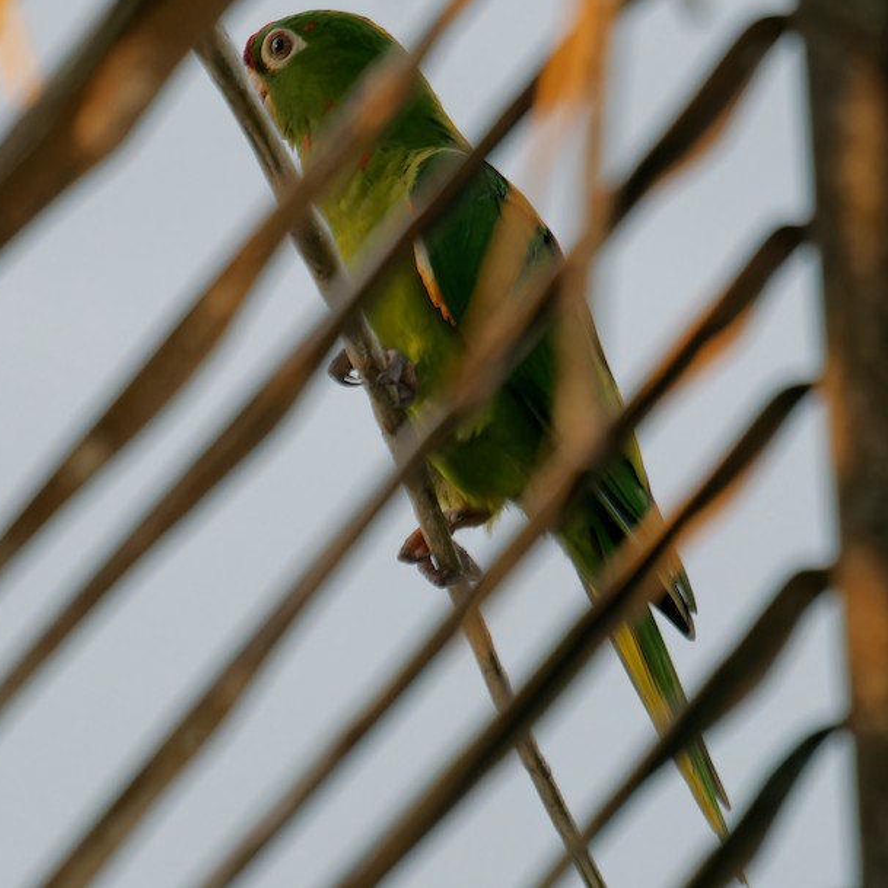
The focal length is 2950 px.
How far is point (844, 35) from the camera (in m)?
0.401
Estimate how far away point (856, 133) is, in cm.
40.1
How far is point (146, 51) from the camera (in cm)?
39.0
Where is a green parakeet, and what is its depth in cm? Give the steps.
Pixel: (442, 305)
Opposite edges: (295, 18), (722, 830)
Size in pixels = √((722 - 295)² + (830 - 18)²) = 917 px
Actual size ≈ 26.0 cm
Distance = focal length × actual size / size in pixels = 2950 × 26.0 / 917 = 83.6 cm
